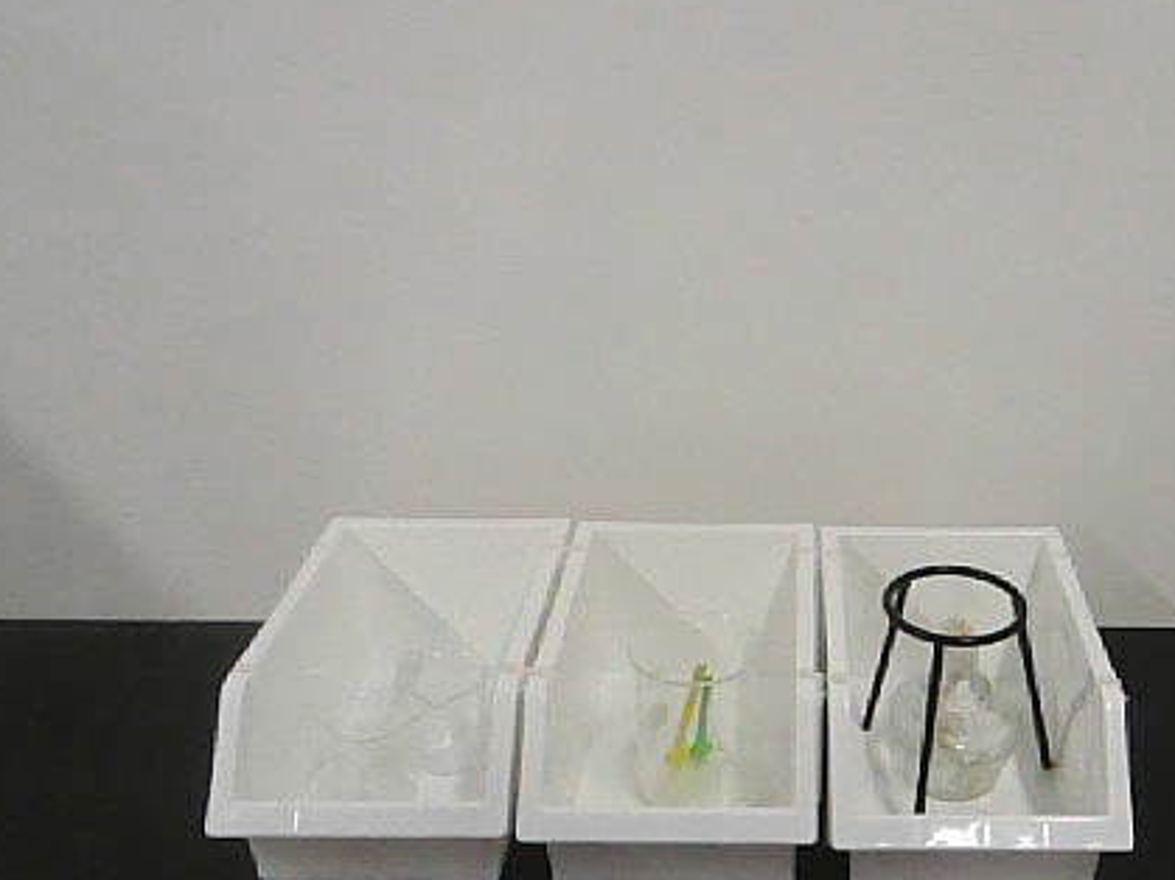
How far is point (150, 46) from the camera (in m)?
0.837
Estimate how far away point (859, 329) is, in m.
0.902
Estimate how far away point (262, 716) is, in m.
0.743
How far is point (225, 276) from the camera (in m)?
0.897
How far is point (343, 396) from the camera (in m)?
0.924
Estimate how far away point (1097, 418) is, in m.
0.918
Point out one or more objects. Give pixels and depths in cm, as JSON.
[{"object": "round glass flask", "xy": [954, 749], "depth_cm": 82.0}, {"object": "black metal tripod stand", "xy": [1010, 631], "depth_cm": 90.0}, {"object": "small glass beaker", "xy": [427, 730], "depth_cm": 85.9}, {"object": "green plastic spatula", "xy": [702, 746], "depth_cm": 82.2}, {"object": "yellow plastic spatula", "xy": [680, 755], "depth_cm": 82.4}, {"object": "glass beaker with spatulas", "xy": [691, 724], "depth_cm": 81.7}]
